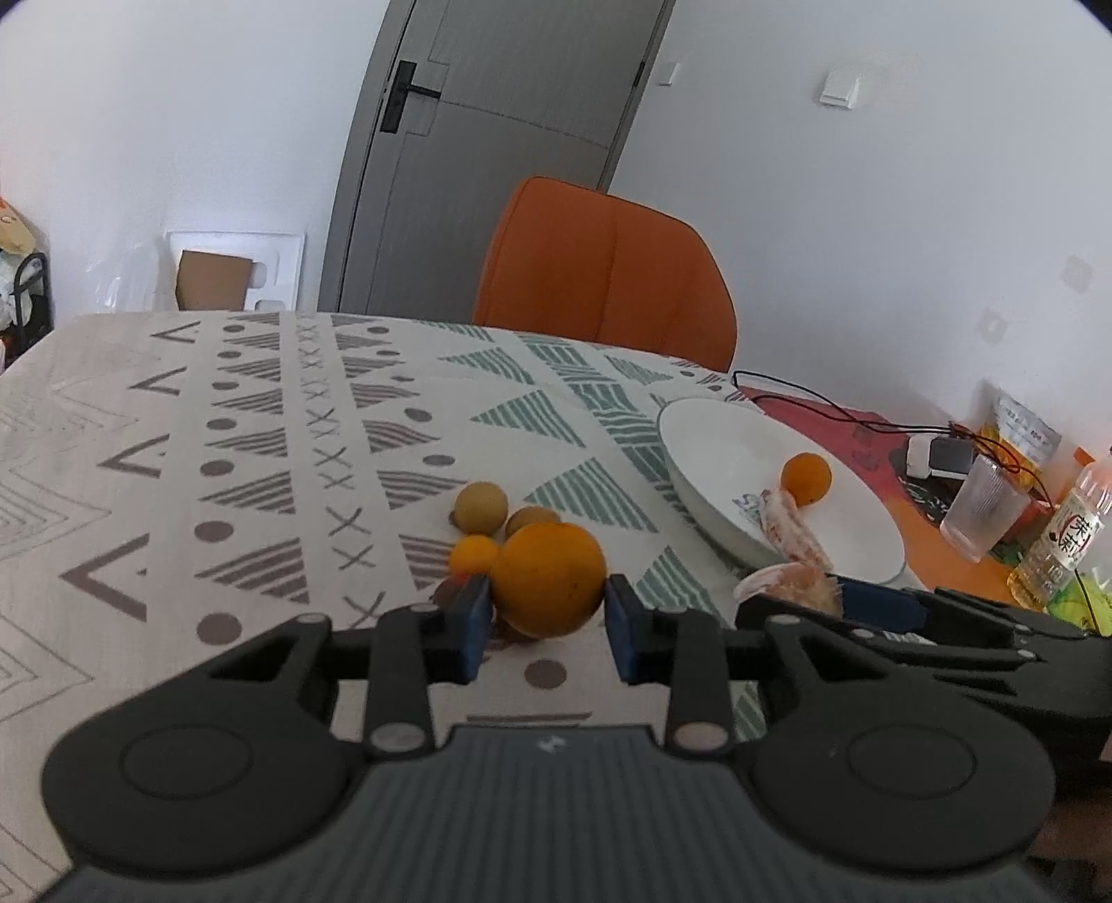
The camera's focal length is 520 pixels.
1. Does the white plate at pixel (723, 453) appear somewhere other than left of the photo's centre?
yes
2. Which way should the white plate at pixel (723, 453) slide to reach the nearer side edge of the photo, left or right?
right
